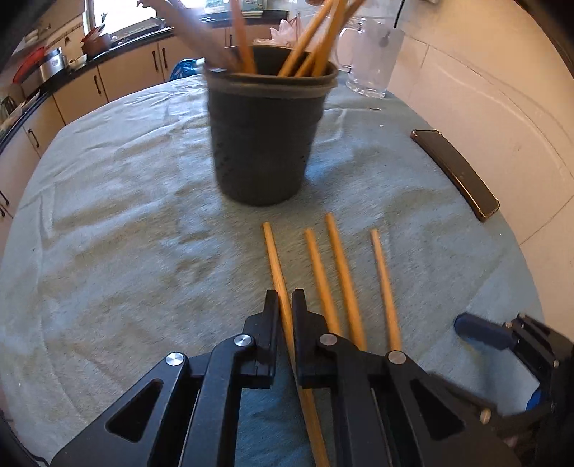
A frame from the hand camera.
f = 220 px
Q1. Is the grey-green cloth at column 125, row 233 at less than 6 cm from the camera? Reply YES or NO.
A1. NO

Q2. How far is the grey-green cloth at column 125, row 233 located from the surface at column 437, row 118?
A2. Somewhere around 60.9 cm.

Q3. At what distance from the camera does the surface at column 360, row 264 appear?
A3. Estimated at 14.8 cm.

Q4. What distance is the surface at column 466, row 206 from the camera at?
A4. 20.0 cm.

Q5. Checking: how far is the dark utensil holder at column 263, row 136 from my camera right now?
A5. 10.8 cm, roughly.

Q6. Find out if the surface at column 450, row 249 is farther than 12 cm from the camera
Reply YES or NO.
A6. YES

Q7. How far off is the surface at column 437, row 118 from whoever took this picture?
A7. Roughly 37.1 cm.

